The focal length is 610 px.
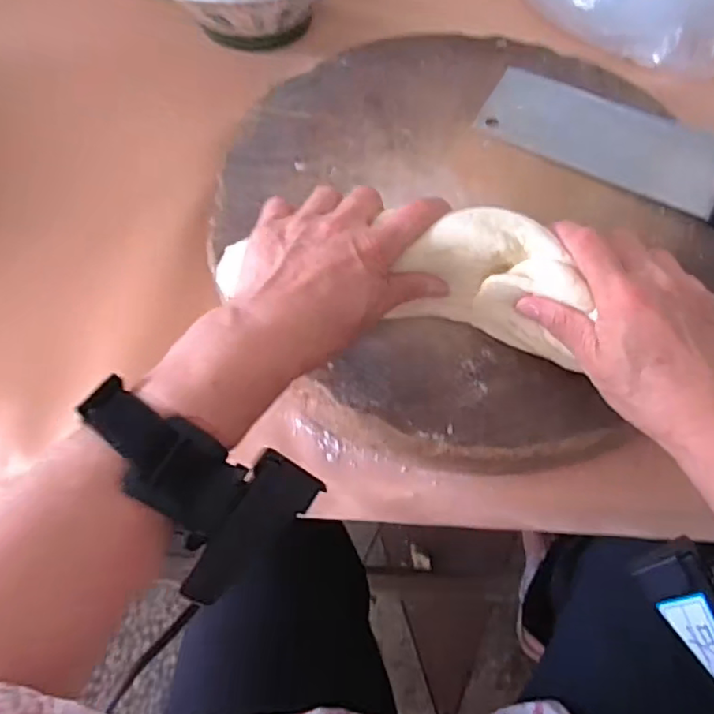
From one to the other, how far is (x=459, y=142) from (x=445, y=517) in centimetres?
26.6

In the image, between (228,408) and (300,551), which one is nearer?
(228,408)

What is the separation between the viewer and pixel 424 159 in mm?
430

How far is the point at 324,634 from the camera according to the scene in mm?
549

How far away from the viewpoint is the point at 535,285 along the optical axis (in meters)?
0.321

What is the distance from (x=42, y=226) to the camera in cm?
47.5

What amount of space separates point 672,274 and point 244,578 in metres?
0.415

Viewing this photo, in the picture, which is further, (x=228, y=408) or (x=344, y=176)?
(x=344, y=176)

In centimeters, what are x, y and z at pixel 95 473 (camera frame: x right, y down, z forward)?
(-9.9, 4.5, 25.6)

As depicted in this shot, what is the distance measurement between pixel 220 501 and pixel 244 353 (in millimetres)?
69

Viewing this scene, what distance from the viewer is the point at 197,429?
272mm

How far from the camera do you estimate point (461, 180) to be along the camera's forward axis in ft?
1.379

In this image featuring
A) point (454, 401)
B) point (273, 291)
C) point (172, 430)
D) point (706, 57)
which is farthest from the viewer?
point (706, 57)

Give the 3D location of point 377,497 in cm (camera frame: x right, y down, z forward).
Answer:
(1.6, 8.7, 37.9)

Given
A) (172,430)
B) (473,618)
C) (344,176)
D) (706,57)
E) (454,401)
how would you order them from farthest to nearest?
(473,618), (706,57), (344,176), (454,401), (172,430)

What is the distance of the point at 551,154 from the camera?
1.390ft

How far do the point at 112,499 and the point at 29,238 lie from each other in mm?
293

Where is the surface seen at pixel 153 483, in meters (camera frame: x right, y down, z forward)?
(-0.079, 0.050, 0.258)

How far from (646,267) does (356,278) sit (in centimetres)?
15.2

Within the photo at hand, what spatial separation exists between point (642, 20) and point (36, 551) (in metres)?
0.566

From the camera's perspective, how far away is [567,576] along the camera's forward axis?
52.7 centimetres

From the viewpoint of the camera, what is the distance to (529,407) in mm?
340

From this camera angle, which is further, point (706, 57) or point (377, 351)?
point (706, 57)
